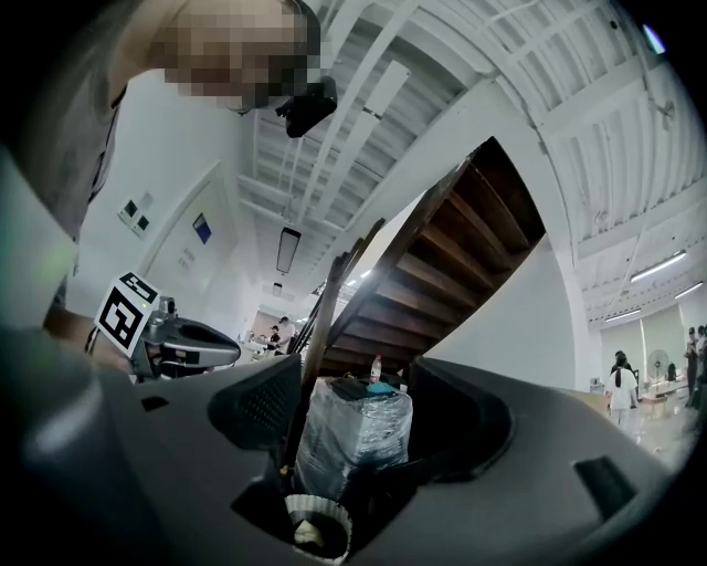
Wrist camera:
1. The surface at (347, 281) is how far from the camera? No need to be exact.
about 186 centimetres
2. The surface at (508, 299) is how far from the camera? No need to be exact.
about 129 centimetres
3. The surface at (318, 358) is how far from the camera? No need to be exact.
about 159 centimetres
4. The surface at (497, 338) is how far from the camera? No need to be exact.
about 127 centimetres
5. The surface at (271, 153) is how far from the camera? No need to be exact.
about 113 centimetres
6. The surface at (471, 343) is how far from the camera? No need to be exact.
about 148 centimetres
